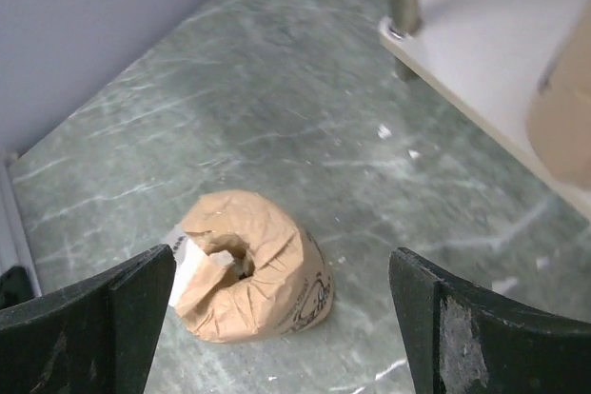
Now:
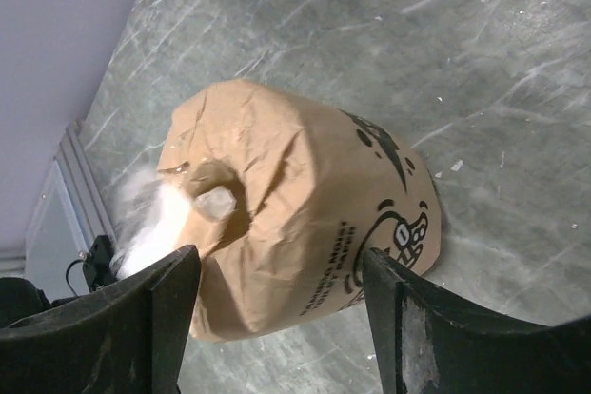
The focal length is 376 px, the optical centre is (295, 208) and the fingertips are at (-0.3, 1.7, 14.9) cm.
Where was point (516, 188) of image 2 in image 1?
[370, 278]
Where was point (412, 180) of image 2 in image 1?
[325, 263]
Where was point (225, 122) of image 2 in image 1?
[247, 215]
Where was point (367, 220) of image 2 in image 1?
[312, 281]
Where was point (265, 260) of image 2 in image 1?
[273, 293]
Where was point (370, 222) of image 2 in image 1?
[313, 282]
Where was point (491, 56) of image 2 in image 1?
[366, 203]
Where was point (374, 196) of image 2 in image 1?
[316, 269]
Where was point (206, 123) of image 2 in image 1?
[230, 212]
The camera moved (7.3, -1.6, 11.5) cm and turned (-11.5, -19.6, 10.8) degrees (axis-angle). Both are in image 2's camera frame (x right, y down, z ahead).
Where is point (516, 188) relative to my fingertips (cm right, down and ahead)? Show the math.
Match in image 1: (370, 278)
Lens distortion: small, but the shift is too small to rely on once the turn is undone
Depth by eye ≈ 18.7 cm
Right of the camera = (x − centre x) × depth / focal length = (516 − 295) × 18.7 / 376 = 11.0 cm
Down from the camera = (y − centre y) × depth / focal length = (188 − 208) × 18.7 / 376 = -1.0 cm
From the fingertips = (right, down, depth) − fingertips = (11.0, -1.0, 18.7) − (-0.3, 1.7, 14.9) = (11.3, -2.7, 3.8) cm
Between the fingers? no
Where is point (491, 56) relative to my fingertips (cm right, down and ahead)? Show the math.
Match in image 1: (366, 203)
Lens distortion: small, but the shift is too small to rely on once the turn is undone
Depth by eye ≈ 19.5 cm
Right of the camera ≈ 10.3 cm
Down from the camera ≈ -8.0 cm
From the fingertips = (right, down, depth) − fingertips = (10.3, -8.0, 19.5) − (-0.3, 1.7, 14.9) = (10.6, -9.7, 4.6) cm
Between the fingers? no
